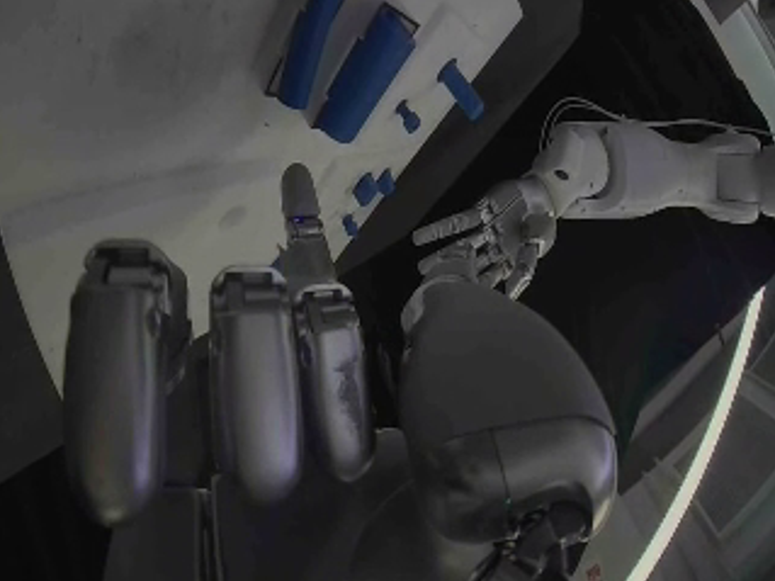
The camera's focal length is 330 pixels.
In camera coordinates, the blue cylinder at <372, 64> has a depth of 17 cm.
